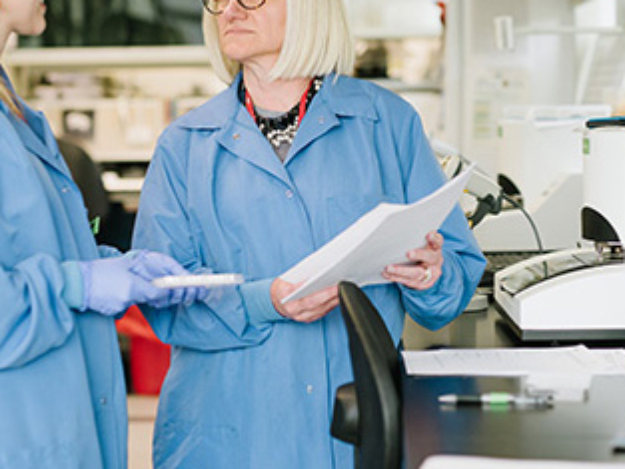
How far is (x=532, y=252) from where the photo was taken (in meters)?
2.91

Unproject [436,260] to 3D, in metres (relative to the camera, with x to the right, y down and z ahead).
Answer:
(0.20, 0.04, 1.81)

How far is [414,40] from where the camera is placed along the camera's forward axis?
615 cm

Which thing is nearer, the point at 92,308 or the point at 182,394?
the point at 92,308

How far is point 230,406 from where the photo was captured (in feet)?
6.03

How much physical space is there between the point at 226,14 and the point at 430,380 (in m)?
0.71

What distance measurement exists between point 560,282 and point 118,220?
3.83 m

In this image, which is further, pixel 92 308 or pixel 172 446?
pixel 172 446

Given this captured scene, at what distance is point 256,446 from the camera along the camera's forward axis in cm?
183

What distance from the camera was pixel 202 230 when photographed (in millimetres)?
1902

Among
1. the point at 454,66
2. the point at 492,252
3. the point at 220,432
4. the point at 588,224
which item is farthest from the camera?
the point at 454,66

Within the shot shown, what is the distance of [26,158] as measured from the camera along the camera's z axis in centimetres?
155

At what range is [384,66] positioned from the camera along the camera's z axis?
19.5 feet

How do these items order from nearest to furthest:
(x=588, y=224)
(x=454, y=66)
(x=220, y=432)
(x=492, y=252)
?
(x=220, y=432)
(x=588, y=224)
(x=492, y=252)
(x=454, y=66)

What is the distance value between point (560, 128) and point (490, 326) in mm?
1343

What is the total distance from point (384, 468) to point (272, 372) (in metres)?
0.46

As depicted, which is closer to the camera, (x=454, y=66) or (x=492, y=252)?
(x=492, y=252)

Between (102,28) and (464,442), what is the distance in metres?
5.30

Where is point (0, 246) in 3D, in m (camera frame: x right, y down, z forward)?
(-0.42, 0.02, 1.53)

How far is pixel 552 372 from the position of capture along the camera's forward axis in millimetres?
1670

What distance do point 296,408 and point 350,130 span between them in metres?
0.47

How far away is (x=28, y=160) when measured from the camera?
1560mm

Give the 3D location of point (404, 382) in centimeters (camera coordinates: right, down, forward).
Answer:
(13, 22, 166)
